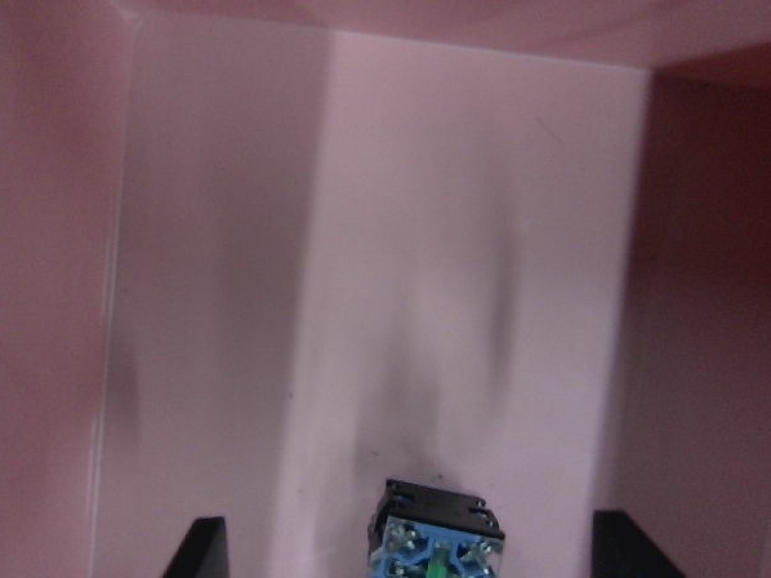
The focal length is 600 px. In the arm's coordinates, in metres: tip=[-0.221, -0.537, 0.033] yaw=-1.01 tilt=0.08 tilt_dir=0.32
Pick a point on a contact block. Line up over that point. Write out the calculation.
Contact block: at (436, 561)
Where the gripper would land: (404, 522)
Error right in the picture ~ 0.009 m
Error up in the picture ~ -0.010 m
Picture right, in the arm's axes = (cos(yaw), sin(yaw)) = (cos(-1.01), sin(-1.01)) = (0.532, -0.847)
Picture up, in the arm's axes = (-sin(yaw), cos(yaw)) = (0.847, 0.532)
Move = error right * picture right + error up * picture up = 0.009 * (0.532, -0.847) + (-0.010) * (0.847, 0.532) = (-0.004, -0.013) m
Target = tip + move = (-0.221, -0.537) + (-0.004, -0.013) = (-0.225, -0.550) m
Distance to move = sqrt((-0.004)**2 + (-0.013)**2) = 0.014 m
Lined up before the move (within 0.02 m)? 0.014 < 0.02, so yes
